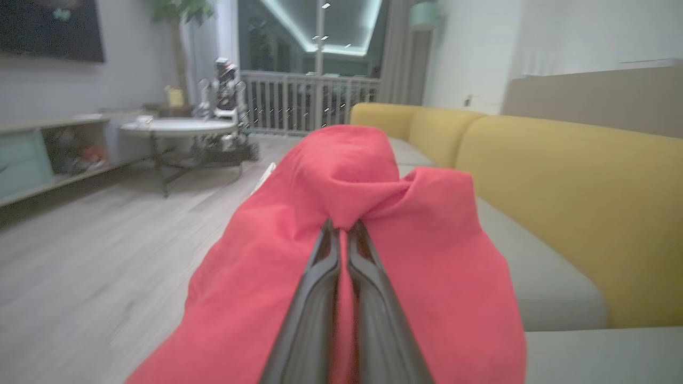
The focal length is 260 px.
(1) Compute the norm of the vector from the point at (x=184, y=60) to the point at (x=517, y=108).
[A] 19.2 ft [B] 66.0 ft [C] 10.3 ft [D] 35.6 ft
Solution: [C] 10.3 ft
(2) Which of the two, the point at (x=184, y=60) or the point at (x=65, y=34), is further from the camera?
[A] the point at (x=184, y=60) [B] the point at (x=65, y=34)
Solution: [A] the point at (x=184, y=60)
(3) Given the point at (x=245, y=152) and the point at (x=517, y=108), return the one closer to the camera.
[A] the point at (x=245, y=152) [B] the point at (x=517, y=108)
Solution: [B] the point at (x=517, y=108)
